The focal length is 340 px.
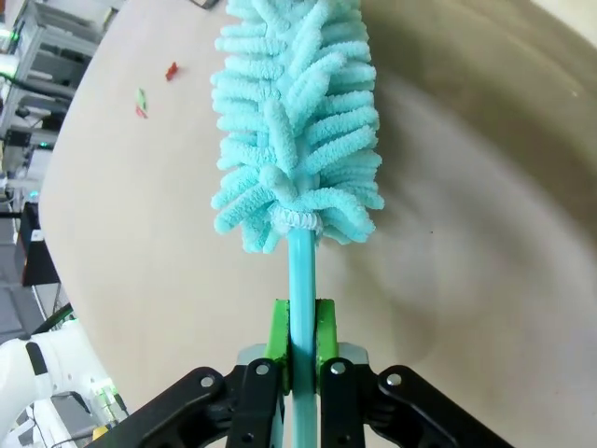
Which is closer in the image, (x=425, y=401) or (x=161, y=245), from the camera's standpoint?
(x=425, y=401)

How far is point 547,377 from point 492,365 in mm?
38

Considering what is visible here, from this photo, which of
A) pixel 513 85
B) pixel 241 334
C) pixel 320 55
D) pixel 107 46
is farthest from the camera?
pixel 107 46

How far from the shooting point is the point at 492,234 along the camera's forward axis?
0.551ft

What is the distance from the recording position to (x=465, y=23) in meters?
0.167

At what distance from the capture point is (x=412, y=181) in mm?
189

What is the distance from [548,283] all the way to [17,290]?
380.8 cm

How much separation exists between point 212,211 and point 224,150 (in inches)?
5.51

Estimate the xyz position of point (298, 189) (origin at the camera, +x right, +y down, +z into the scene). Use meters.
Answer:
(0.000, -0.014, 0.115)

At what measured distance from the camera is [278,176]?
108mm

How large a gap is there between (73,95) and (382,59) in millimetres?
1821

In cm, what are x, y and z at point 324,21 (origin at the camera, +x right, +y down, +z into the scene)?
(1.0, -8.0, 11.2)

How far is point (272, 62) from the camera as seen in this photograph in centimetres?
11.6

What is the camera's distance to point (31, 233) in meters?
1.410

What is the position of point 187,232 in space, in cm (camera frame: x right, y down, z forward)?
(-9.3, 0.2, 27.4)

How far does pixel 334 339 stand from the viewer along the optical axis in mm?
115

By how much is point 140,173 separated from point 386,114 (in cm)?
23.8

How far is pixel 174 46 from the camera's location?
286 mm

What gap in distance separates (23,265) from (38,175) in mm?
561

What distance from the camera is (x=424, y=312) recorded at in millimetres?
186

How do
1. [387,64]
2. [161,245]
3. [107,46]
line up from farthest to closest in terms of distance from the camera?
1. [107,46]
2. [161,245]
3. [387,64]

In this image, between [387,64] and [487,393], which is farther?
[387,64]

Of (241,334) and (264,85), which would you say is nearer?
(264,85)
